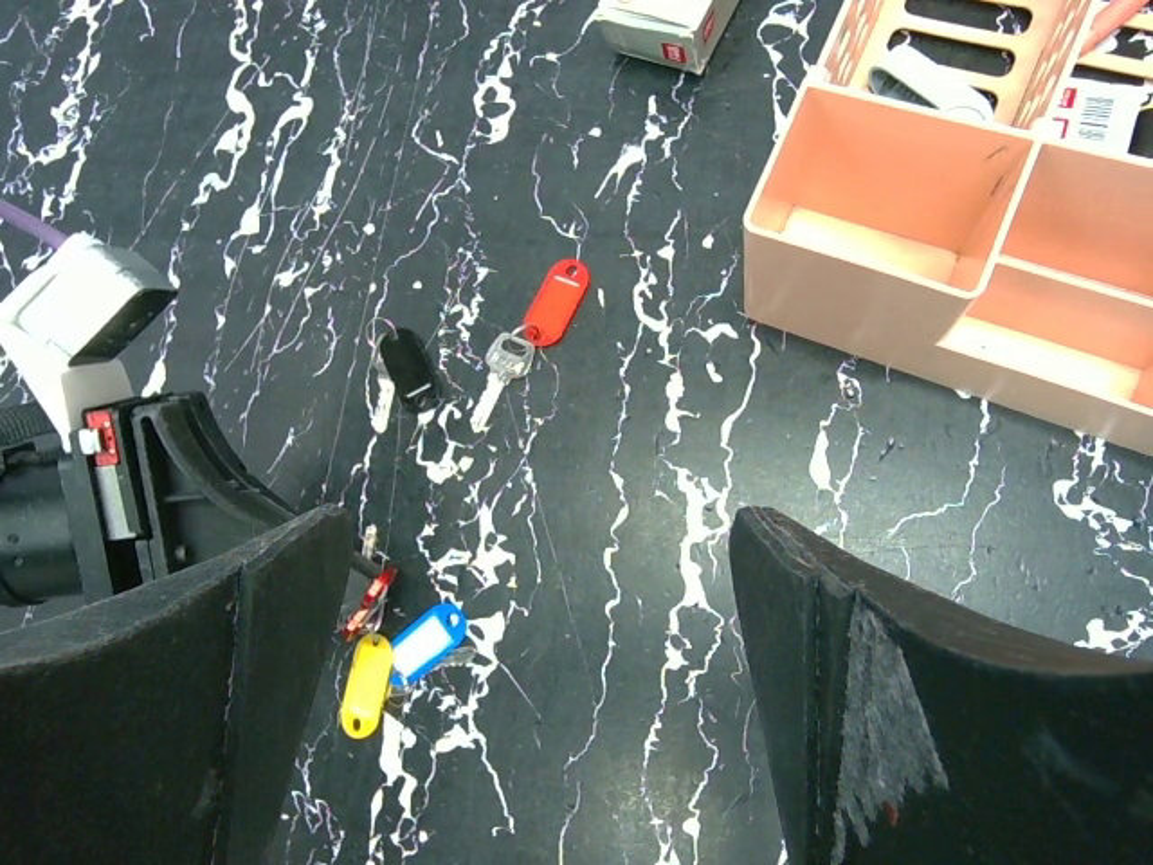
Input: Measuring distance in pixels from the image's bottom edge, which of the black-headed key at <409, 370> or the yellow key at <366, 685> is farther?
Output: the black-headed key
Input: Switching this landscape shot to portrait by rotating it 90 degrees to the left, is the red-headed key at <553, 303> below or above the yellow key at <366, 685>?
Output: above
